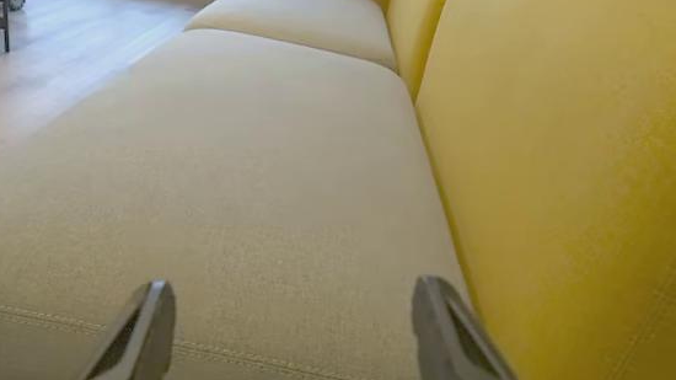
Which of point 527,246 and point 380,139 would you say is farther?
point 380,139

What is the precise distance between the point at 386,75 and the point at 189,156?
2.097ft

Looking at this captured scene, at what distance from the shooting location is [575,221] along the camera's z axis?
51.4cm

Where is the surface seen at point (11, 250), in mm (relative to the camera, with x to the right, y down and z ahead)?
(-286, 53, 514)

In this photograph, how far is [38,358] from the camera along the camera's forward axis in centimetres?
47.3

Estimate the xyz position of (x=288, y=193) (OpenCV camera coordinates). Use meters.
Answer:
(-0.057, 0.004, 0.703)

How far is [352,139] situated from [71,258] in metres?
0.47

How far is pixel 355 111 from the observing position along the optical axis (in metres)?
1.01

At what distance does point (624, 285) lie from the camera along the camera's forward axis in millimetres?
428

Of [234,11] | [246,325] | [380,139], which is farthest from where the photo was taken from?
[234,11]

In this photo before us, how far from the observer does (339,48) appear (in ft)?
4.66

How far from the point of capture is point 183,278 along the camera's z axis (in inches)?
20.75

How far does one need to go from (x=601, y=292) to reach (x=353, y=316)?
0.20 m

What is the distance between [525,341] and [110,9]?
2.54 m

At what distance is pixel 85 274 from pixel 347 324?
0.23m

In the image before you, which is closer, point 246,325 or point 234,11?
point 246,325

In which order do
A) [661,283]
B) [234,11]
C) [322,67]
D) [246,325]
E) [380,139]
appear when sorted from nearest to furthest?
[661,283], [246,325], [380,139], [322,67], [234,11]

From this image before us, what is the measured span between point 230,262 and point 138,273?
84 millimetres

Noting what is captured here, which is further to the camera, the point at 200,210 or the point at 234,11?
the point at 234,11

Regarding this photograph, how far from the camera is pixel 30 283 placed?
49.4 cm

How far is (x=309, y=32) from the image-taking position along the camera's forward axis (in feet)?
4.78

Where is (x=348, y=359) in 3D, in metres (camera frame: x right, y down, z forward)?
(0.009, 0.141, 0.512)

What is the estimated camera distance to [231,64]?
1.10 meters
